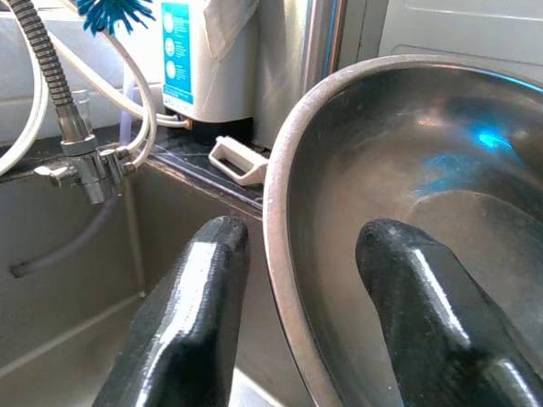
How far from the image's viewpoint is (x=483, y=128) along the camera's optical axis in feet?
0.581

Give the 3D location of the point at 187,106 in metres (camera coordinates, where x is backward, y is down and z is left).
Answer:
(-0.427, -0.112, 0.096)

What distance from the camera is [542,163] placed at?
6.75 inches

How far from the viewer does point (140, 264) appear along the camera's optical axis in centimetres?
49.3

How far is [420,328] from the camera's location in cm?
6.4

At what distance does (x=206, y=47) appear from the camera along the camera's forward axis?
0.382m

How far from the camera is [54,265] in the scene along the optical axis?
404 millimetres

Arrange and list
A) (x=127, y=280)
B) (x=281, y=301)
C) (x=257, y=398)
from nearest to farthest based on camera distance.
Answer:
1. (x=281, y=301)
2. (x=257, y=398)
3. (x=127, y=280)

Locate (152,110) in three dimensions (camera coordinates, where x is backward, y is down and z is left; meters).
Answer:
(-0.344, -0.086, 0.109)

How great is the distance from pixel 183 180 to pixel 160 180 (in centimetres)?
3.7

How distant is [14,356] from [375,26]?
20.29 inches

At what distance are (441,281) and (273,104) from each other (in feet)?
1.156

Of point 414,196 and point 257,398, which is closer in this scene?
point 414,196

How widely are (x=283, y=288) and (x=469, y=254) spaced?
4.23 inches

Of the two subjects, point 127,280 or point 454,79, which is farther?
point 127,280

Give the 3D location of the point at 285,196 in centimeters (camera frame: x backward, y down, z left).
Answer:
(-10.4, -0.2, -0.4)

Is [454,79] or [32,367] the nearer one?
[454,79]

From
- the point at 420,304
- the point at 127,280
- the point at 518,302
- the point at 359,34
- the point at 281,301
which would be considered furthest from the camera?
the point at 127,280

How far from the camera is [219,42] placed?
1.247ft

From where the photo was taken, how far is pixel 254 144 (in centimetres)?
42.8

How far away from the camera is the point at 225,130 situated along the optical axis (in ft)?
1.463

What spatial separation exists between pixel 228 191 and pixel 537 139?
24.3 centimetres

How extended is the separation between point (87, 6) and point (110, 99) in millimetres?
119
